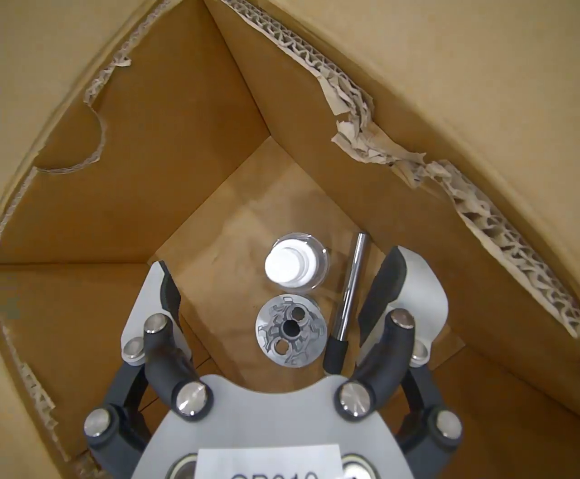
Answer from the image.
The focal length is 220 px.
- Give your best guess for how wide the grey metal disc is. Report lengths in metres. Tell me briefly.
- 0.056 metres, roughly.
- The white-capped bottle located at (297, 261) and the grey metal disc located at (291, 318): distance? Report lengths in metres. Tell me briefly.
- About 0.080 metres, straight-line.
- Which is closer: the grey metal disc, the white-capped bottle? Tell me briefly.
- The white-capped bottle, by the look of it.
